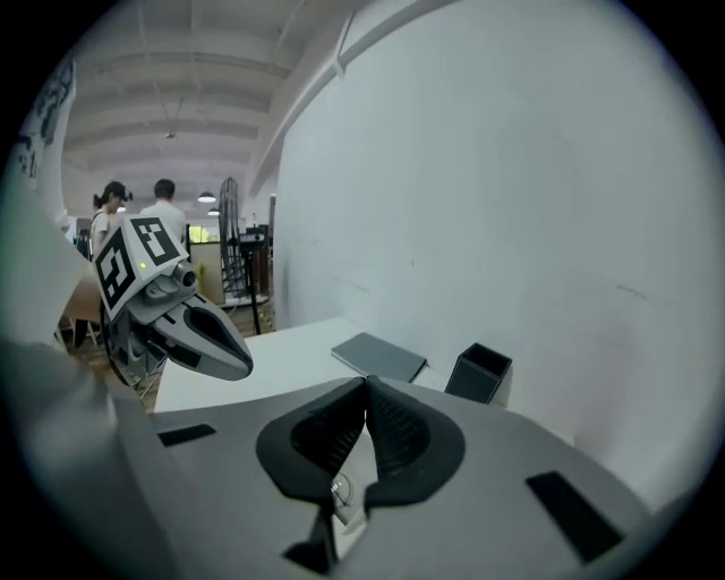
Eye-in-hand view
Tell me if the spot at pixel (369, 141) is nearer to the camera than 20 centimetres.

no

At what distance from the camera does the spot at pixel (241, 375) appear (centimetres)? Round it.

approximately 14 centimetres

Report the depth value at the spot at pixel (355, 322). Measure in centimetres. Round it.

approximately 67 centimetres

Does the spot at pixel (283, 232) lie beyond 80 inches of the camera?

no

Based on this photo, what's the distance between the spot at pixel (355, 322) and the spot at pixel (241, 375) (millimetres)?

approximately 536 millimetres

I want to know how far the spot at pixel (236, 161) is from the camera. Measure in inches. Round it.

approximately 126 inches

